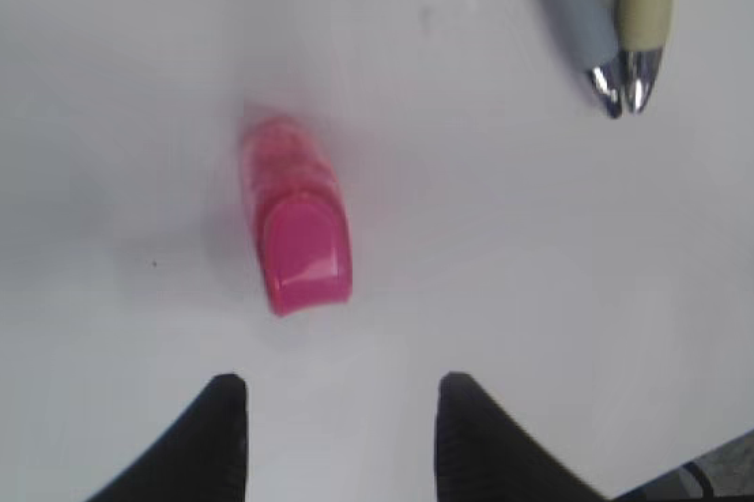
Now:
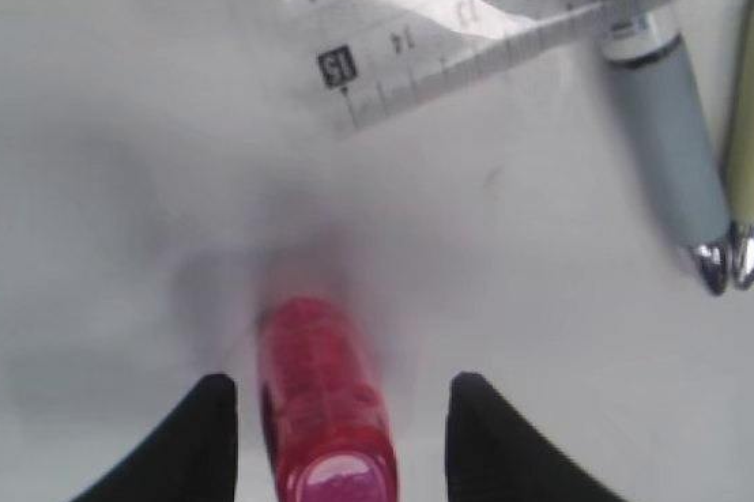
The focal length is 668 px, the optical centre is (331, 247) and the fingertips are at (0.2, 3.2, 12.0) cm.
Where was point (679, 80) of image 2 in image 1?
out of view
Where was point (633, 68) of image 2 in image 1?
out of view
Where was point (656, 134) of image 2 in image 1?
out of view
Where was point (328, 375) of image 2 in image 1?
[292, 157]
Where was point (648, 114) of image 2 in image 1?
out of view
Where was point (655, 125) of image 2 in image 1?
out of view
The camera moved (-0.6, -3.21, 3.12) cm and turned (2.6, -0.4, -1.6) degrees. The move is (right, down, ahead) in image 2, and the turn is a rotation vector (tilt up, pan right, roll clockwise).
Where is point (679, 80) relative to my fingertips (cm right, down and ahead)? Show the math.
Match in image 1: out of view, so can't triangulate
Estimated depth: about 10.8 cm
Right of the camera = (x - centre x) * depth / focal length = (679 - 331) * 10.8 / 668 = 5.6 cm
Down from the camera = (y - centre y) * depth / focal length = (80 - 247) * 10.8 / 668 = -2.7 cm
Offset = (right, down, depth) - fingertips = (5.6, -2.7, 10.8) - (0.2, 3.2, 12.0) = (5.4, -5.9, -1.2) cm
If I closed now, would that point be between the fingertips? no
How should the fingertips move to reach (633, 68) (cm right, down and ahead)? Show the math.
Match in image 1: out of view, so can't triangulate
Estimated depth: about 10.8 cm
Right of the camera = (x - centre x) * depth / focal length = (633 - 331) * 10.8 / 668 = 4.9 cm
Down from the camera = (y - centre y) * depth / focal length = (68 - 247) * 10.8 / 668 = -2.9 cm
Offset = (right, down, depth) - fingertips = (4.9, -2.9, 10.8) - (0.2, 3.2, 12.0) = (4.7, -6.1, -1.2) cm
If I closed now, would that point be between the fingertips? no
